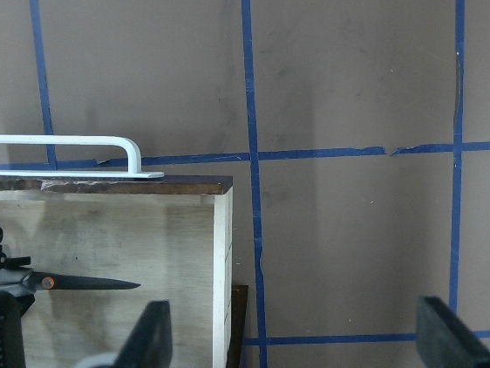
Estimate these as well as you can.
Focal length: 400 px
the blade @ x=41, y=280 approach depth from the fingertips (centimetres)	20
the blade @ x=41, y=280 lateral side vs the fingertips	left
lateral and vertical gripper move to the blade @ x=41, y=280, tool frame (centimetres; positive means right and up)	-21, -7
